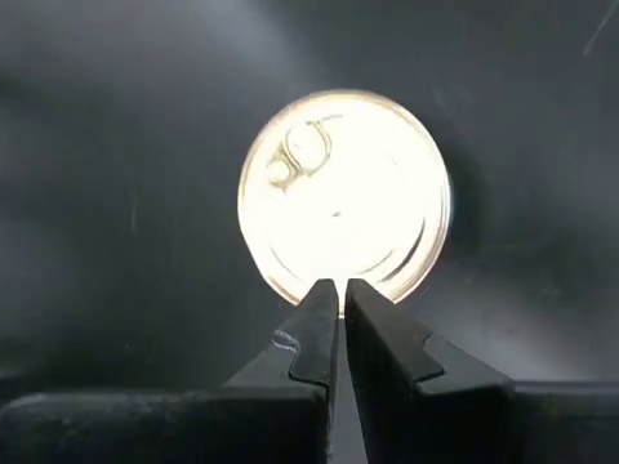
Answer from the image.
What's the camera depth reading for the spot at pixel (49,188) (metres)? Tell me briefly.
0.305 m or so.
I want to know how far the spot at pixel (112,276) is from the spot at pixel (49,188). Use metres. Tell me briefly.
0.089 m or so.
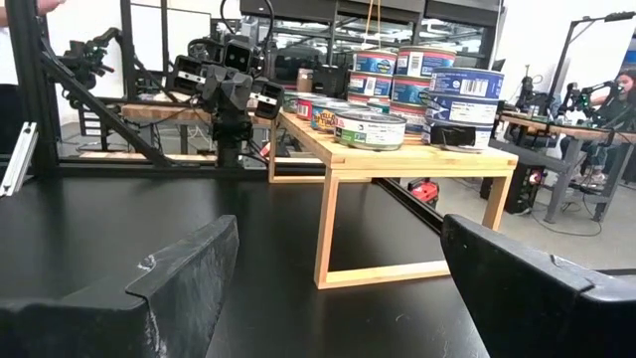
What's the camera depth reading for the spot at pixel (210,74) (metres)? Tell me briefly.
0.528 m or so.
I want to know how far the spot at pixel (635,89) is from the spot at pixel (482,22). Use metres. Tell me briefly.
2.728 m or so.
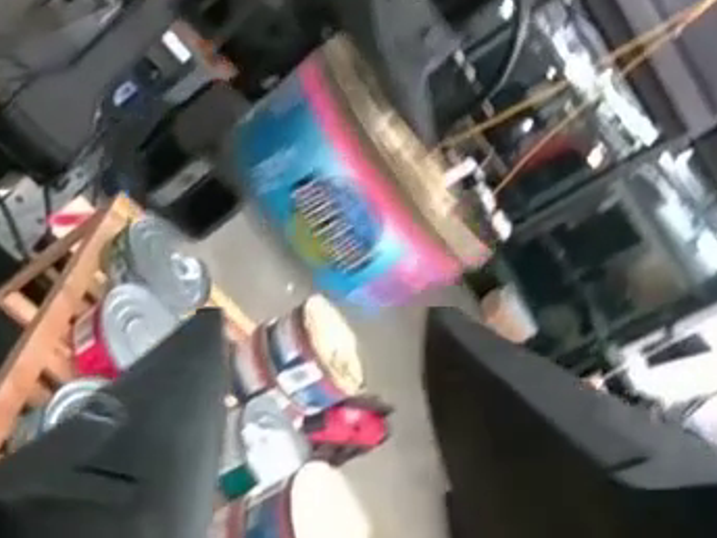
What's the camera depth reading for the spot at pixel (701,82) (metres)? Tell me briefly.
4.641 m or so.
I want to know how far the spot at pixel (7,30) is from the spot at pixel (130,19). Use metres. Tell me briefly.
1.635 m or so.
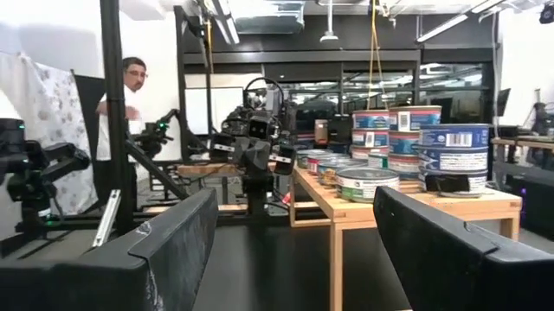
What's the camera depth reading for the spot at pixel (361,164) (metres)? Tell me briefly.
0.453 m or so.
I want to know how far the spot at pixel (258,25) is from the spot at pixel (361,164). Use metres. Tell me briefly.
4.749 m or so.
